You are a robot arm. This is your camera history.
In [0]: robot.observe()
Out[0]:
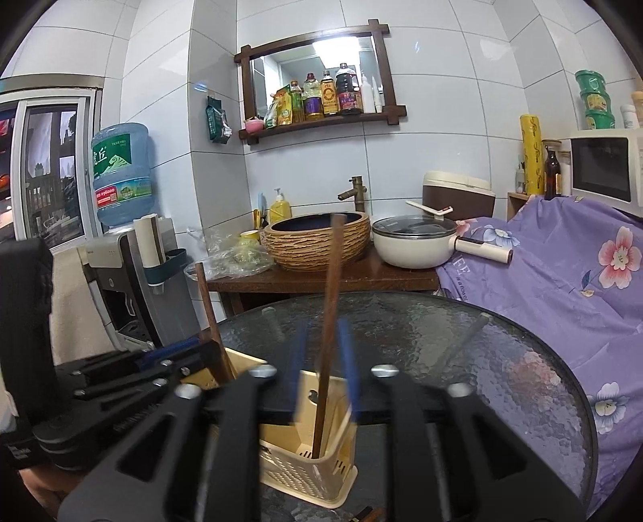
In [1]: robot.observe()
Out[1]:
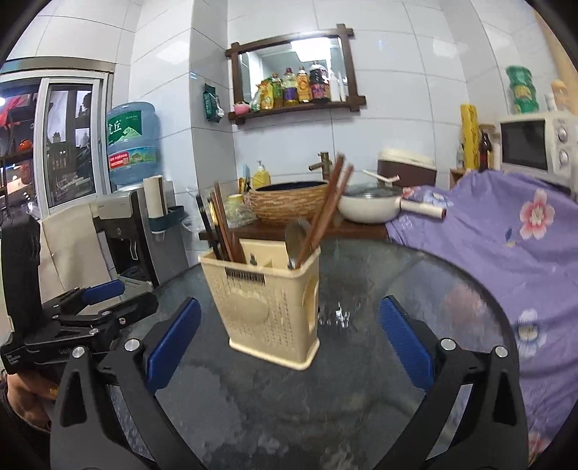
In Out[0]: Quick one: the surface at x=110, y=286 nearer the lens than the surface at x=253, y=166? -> Yes.
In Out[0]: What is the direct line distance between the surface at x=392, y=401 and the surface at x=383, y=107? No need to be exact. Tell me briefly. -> About 109 centimetres apart.
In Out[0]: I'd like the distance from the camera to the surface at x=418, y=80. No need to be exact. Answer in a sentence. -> That's 84 centimetres.
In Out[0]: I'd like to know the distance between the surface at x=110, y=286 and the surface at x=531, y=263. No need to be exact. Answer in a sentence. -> That's roughly 141 centimetres.
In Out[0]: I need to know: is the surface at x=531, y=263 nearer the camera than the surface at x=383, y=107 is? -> Yes.
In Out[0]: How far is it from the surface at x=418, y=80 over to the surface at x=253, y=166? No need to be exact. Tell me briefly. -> roughly 90 centimetres
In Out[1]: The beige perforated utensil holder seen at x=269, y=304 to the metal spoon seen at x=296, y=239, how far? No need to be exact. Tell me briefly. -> approx 8 centimetres
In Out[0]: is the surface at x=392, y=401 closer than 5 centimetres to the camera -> No.
